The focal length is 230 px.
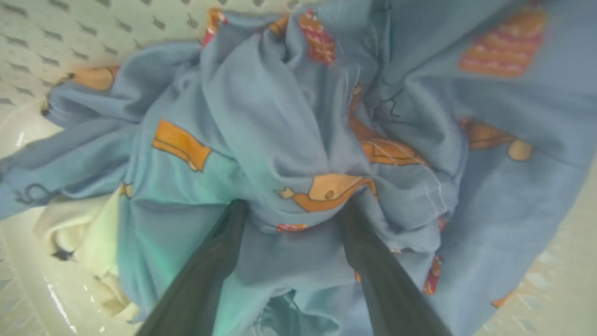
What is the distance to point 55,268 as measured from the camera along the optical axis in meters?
0.124

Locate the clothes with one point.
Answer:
(280,117)
